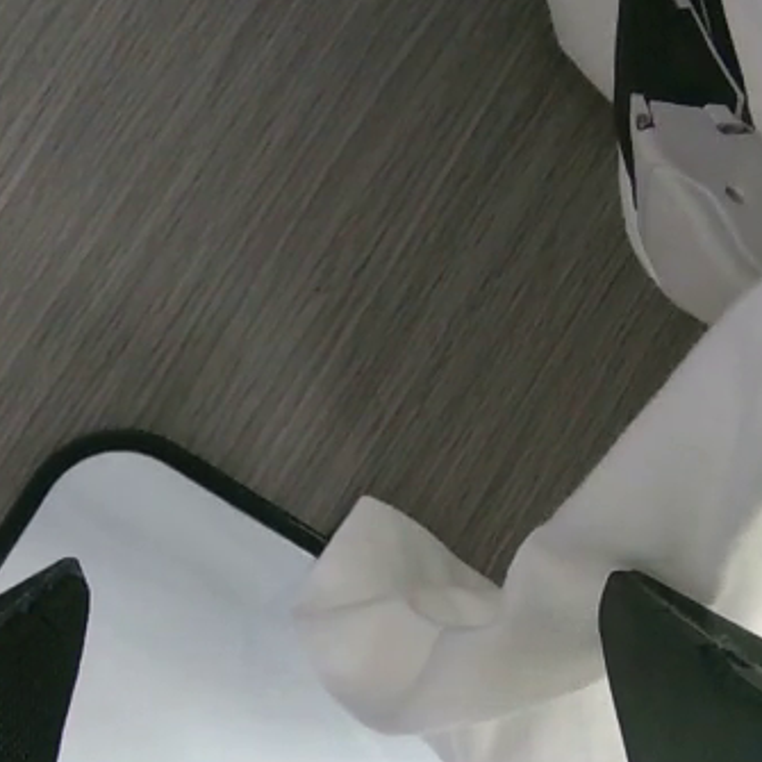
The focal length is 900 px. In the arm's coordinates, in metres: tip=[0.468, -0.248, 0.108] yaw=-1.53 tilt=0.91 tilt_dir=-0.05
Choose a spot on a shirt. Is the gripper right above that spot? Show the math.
Shirt: pixel (419, 638)
Going straight down, the gripper lands at: (322, 552)
Offset right in the image ≈ 0.021 m
Offset up in the image ≈ -0.018 m
Image right, in the arm's axes = (cos(yaw), sin(yaw)) = (cos(-1.53), sin(-1.53)) = (0.041, -0.999)
Image up, in the arm's axes = (-sin(yaw), cos(yaw)) = (0.999, 0.041)
Move = offset right × image right + offset up × image up = 0.021 × (0.041, -0.999) + (-0.018) × (0.999, 0.041) = (-0.017, -0.022) m
Goal = tip + move = (0.468, -0.248) + (-0.017, -0.022) = (0.451, -0.270) m
Distance to move = √((-0.017)² + (-0.022)²) = 0.028 m
Lined up (within 0.02 m)? 0.028 ≥ 0.02, so no
